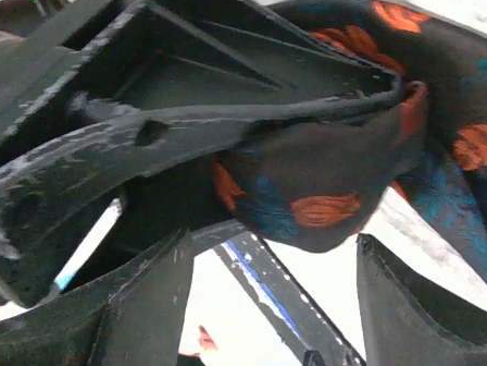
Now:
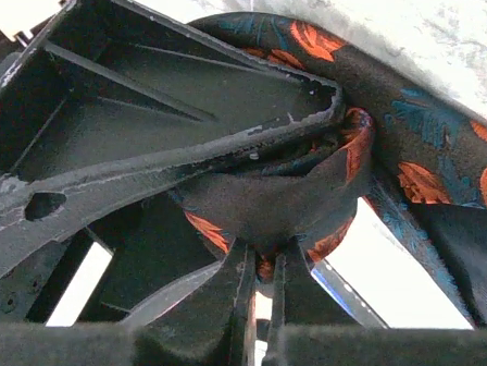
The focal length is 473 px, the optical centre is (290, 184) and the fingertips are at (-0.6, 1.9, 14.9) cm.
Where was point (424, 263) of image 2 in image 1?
[461, 233]
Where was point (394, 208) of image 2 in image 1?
[436, 182]
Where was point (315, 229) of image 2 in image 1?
[365, 185]
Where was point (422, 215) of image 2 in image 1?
[473, 180]
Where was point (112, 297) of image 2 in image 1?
[127, 240]
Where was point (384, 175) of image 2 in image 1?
[438, 145]
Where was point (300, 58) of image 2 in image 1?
[377, 32]
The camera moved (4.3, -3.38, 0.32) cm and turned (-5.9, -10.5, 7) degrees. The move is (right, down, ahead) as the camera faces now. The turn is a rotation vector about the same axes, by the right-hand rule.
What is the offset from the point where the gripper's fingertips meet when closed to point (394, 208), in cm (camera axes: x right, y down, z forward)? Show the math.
Same point in image 1: (436, 182)
Lens distortion: small
Corrected for the turn = (436, 182) rotated by (5.9, 10.5, -7) degrees = (535, 106)
Parallax in x = 535 - 394 = 141 px
Pixels from centre = 535 - 290 = 245 px
Depth = (focal length * move right - pixels from centre * move ahead) / parallax = (473 * 4.3 - 245 * 0.32) / 141 = (2033.9 - 78.4) / 141 = 1955.5 / 141 = 13.9 cm
Right of the camera = (x - centre x) * depth / focal length = (394 - 290) * 13.9 / 473 = 3.1 cm
Down from the camera = (y - centre y) * depth / focal length = (208 - 184) * 13.9 / 473 = 0.7 cm
From the fingertips = (right, down, depth) - fingertips = (3.1, 0.7, 13.9) - (-0.6, 1.9, 14.9) = (3.7, -1.2, -1.0) cm
Is that point where the fingertips would close? maybe
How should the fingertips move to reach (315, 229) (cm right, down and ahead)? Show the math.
Same point in image 1: (365, 185)
Lens distortion: small
Corrected for the turn = (365, 185) rotated by (5.9, 10.5, -7) degrees = (455, 120)
Parallax in x = 455 - 315 = 140 px
Pixels from centre = 455 - 290 = 165 px
Depth = (focal length * move right - pixels from centre * move ahead) / parallax = (473 * 4.3 - 165 * 0.32) / 140 = (2033.9 - 52.8) / 140 = 1981.1 / 140 = 14.2 cm
Right of the camera = (x - centre x) * depth / focal length = (315 - 290) * 14.2 / 473 = 0.8 cm
Down from the camera = (y - centre y) * depth / focal length = (229 - 184) * 14.2 / 473 = 1.4 cm
From the fingertips = (right, down, depth) - fingertips = (0.8, 1.4, 14.2) - (-0.6, 1.9, 14.9) = (1.4, -0.5, -0.7) cm
Is that point where the fingertips would close? yes
